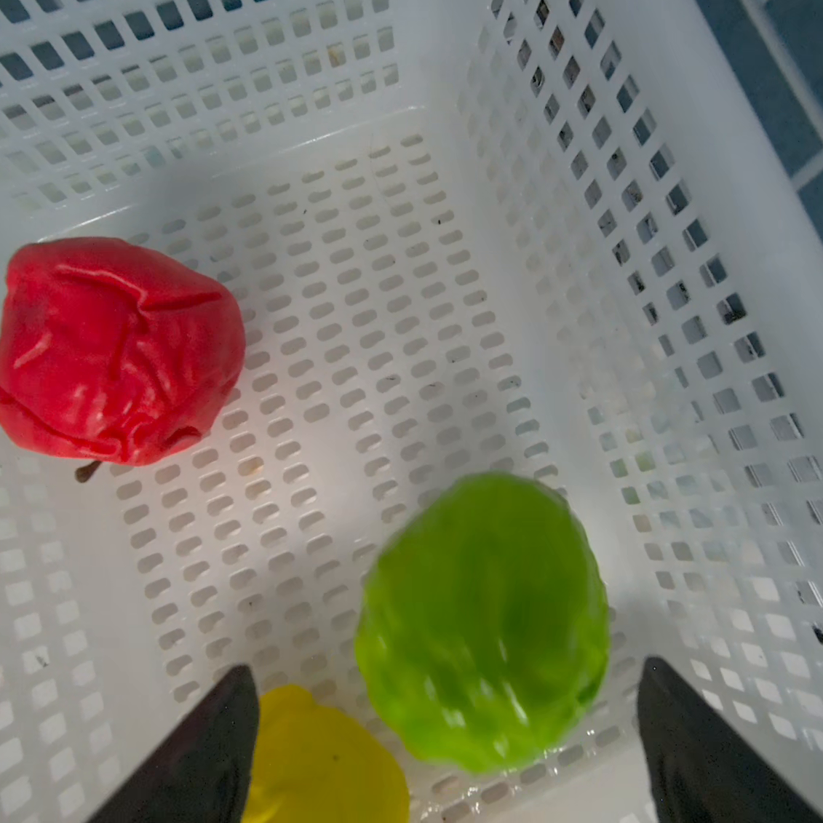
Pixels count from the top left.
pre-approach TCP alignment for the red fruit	left by 9.2 cm / up by 3.6 cm
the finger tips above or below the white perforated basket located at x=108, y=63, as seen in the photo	below
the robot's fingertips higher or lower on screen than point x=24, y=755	higher
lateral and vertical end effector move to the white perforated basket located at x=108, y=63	left by 11.5 cm / up by 10.9 cm
